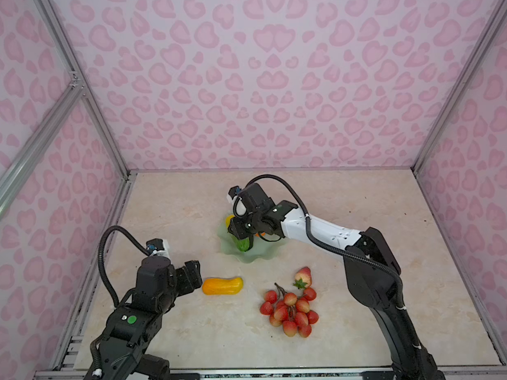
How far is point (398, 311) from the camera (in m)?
0.600
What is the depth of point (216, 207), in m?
1.119
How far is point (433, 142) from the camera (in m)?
1.141
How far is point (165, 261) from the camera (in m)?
0.624
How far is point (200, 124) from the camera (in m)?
1.110
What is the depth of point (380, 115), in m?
1.085
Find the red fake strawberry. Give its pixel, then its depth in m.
(303, 277), 0.890 m
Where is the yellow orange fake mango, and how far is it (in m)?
(232, 285), 0.888 m
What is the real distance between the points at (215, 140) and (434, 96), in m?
0.776
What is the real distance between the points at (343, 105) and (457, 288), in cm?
68.3
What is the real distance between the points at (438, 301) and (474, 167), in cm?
43.5
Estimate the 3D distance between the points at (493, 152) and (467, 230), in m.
0.264
